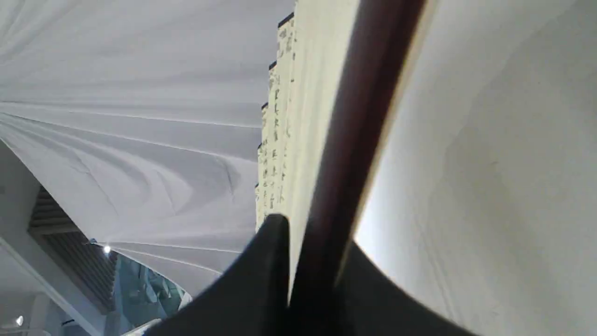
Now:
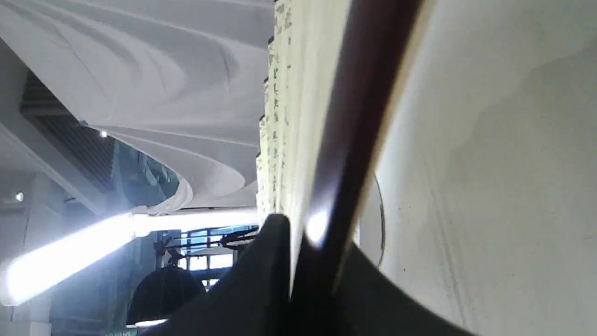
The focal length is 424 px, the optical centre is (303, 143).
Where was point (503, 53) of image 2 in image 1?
[415, 186]
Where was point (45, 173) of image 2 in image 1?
[46, 294]
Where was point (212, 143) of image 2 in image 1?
[215, 254]
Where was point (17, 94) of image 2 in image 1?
[27, 214]
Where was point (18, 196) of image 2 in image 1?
[18, 320]
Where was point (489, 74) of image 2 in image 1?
[411, 200]
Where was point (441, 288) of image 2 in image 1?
out of view
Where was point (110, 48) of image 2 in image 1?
[124, 171]
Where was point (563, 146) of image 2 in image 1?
[450, 249]
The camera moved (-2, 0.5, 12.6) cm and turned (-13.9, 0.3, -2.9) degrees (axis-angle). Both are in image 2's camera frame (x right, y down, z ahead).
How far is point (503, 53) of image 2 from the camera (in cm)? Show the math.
In image 1: (415, 186)
Lens distortion: small
Without the rotation = (415, 186) rotated by (13.9, -0.3, 2.9) degrees = (413, 88)
Parallax in x = 413 − 503 = -90 px
Pixels from centre = 413 − 303 = 110 px
Depth = (focal length × move right − pixels from centre × move ahead) ÷ parallax = (424 × (-2) − 110 × 12.6) ÷ (-90) = (-848 − 1386) ÷ (-90) = -2234 ÷ (-90) = 24.8 cm
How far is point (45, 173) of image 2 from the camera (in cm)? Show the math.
In image 1: (46, 294)
Lens distortion: small
Without the rotation = (46, 294) rotated by (13.9, -0.3, 2.9) degrees = (51, 173)
Parallax in x = 51 − 45 = 6 px, too small to triangulate
Depth ≈ 398.4 cm
